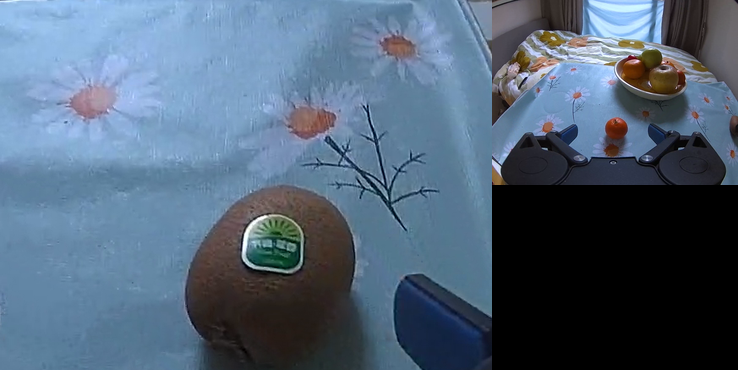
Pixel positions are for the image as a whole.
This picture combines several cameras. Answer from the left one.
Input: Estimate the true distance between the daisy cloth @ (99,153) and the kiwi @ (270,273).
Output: 11cm
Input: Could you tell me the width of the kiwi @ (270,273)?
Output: 5cm
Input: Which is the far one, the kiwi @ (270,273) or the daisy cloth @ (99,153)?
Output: The daisy cloth
